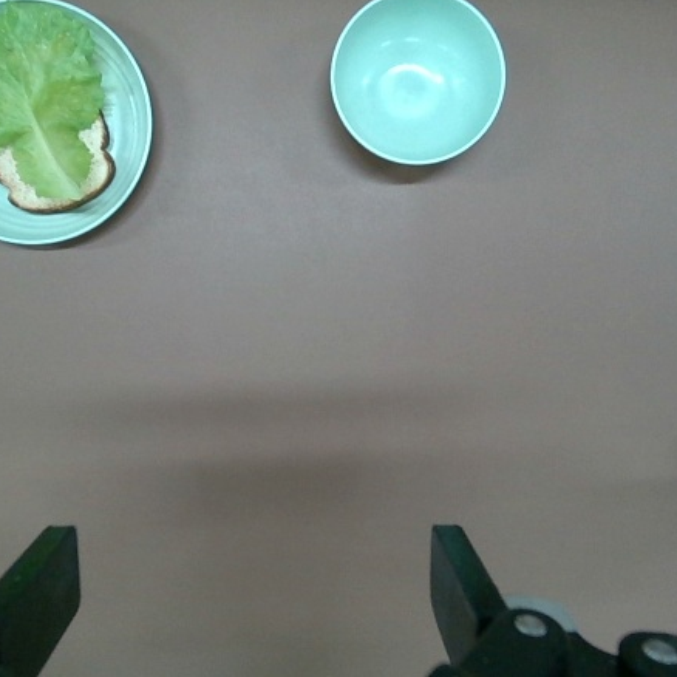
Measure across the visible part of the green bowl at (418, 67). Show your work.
Real size: about 13.5 cm
Edges: (331, 75), (504, 75)
Size in pixels = 504 - 331 = 173 px
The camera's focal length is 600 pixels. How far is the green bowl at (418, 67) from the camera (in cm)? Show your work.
Depth = focal length * real size / size in pixels = 600 * 13.5 / 173 = 46.8 cm
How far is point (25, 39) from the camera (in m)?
0.475
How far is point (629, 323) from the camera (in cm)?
53.2
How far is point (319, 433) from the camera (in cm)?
53.4
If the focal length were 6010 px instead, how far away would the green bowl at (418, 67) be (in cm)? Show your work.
Depth = focal length * real size / size in pixels = 6010 * 13.5 / 173 = 469.0 cm
